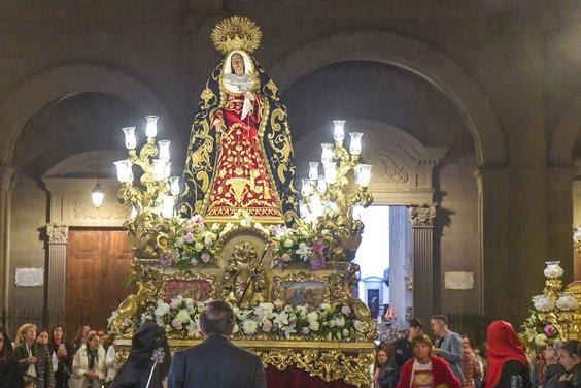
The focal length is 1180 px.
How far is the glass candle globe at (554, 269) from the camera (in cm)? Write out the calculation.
Edges: (543, 271), (564, 271)
Actual size ≈ 23.6 cm
Size in the image = 564 - 543 = 21 px
Distance = focal length × actual size / size in the image = 1180 × 23.6 / 21 = 1326.1 cm
